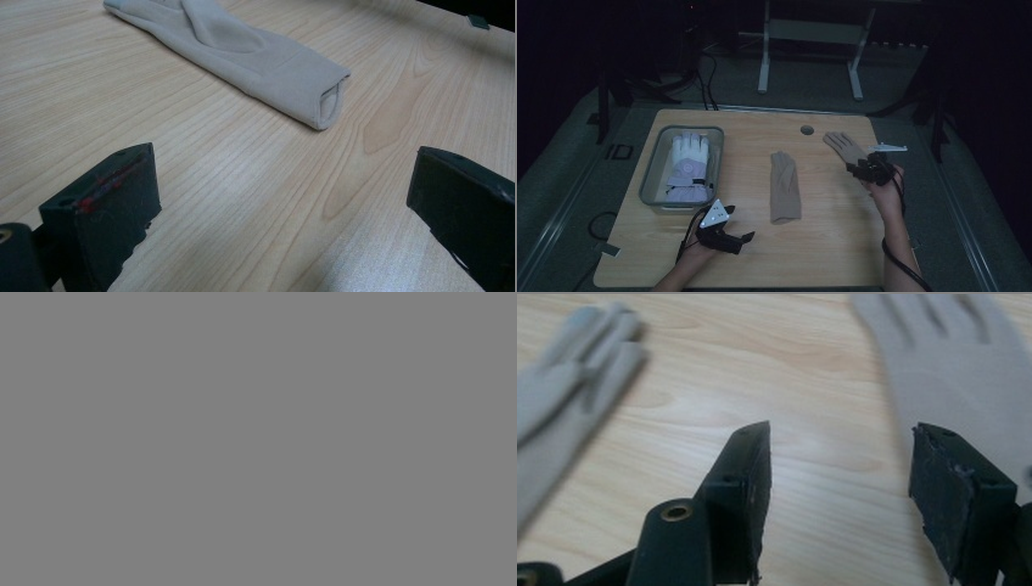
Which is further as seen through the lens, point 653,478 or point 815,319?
point 815,319

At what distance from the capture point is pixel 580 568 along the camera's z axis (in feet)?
0.604

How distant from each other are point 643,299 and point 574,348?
75mm

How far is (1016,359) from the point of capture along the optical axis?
179 mm

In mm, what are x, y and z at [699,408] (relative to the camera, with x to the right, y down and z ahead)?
(-45, -20, 222)

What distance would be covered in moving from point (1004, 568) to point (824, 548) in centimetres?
10.4

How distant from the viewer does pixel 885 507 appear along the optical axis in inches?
6.77

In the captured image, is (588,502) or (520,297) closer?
(588,502)

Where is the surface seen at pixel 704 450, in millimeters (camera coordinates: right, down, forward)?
(-38, 6, 206)

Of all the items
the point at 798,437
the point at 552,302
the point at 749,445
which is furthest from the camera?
the point at 552,302

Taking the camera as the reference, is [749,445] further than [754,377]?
No

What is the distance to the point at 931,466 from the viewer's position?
0.089m

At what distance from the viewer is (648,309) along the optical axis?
0.278 meters

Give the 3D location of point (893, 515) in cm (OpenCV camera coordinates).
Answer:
(5.8, 3.6, 16.9)

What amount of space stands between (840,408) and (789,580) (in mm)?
98

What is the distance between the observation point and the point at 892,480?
17.8 centimetres

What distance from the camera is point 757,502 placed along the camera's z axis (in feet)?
0.285

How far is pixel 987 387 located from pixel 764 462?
140mm

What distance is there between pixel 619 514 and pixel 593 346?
114 millimetres

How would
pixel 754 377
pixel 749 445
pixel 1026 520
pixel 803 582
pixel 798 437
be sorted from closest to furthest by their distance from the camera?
pixel 1026 520 → pixel 749 445 → pixel 803 582 → pixel 798 437 → pixel 754 377

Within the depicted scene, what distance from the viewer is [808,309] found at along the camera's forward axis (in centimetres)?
25.1

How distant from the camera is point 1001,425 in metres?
0.165

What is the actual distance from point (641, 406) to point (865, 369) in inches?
5.53
